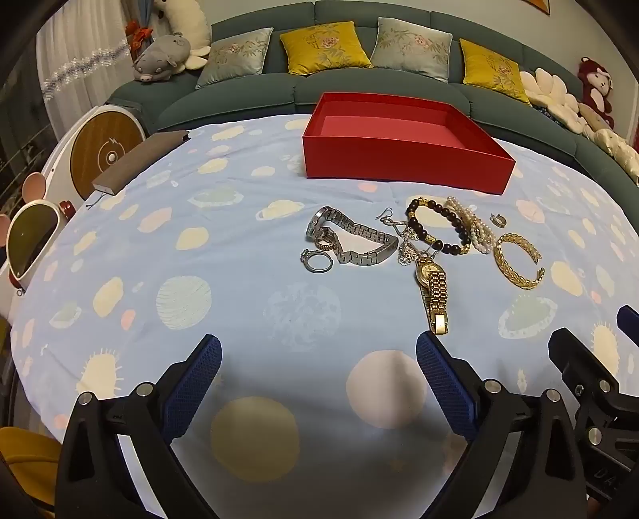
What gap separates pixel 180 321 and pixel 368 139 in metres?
0.23

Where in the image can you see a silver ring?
(318,262)

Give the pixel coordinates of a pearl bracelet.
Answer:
[477,228]

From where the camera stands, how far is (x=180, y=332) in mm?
150

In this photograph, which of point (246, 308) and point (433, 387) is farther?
point (246, 308)

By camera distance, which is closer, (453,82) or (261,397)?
(261,397)

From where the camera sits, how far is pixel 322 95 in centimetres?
35.0

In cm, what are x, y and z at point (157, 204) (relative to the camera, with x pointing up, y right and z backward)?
(8.2, -20.8, -25.9)

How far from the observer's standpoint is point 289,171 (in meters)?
0.27

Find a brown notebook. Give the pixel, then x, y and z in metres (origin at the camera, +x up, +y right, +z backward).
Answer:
(140, 162), at (0.200, -0.341, -0.343)

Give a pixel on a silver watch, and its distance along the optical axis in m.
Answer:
[352,240], 0.198 m

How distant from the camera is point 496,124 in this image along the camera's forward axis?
68.5 cm

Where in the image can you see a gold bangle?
(517, 262)

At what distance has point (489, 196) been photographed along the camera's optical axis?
9.12 inches

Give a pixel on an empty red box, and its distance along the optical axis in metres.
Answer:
(403,158), 0.223 metres

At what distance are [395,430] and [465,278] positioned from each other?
12.2cm

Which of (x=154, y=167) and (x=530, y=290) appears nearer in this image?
(x=530, y=290)

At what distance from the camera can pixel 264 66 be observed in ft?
3.34

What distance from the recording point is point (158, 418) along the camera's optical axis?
2.14 inches

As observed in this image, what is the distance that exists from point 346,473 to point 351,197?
22.3 centimetres

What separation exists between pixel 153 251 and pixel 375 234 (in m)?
0.21

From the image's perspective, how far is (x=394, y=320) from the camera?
15.1cm

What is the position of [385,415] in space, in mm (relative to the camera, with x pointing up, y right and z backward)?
(-80, 35, -115)
